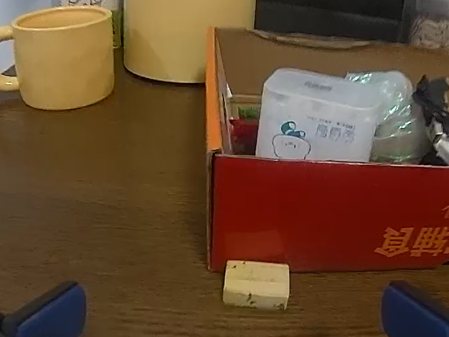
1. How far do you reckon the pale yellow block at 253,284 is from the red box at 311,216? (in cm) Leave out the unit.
4.2
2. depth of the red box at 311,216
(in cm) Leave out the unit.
21.6
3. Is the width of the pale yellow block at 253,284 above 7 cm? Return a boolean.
false
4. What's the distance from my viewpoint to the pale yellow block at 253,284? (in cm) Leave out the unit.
21.7
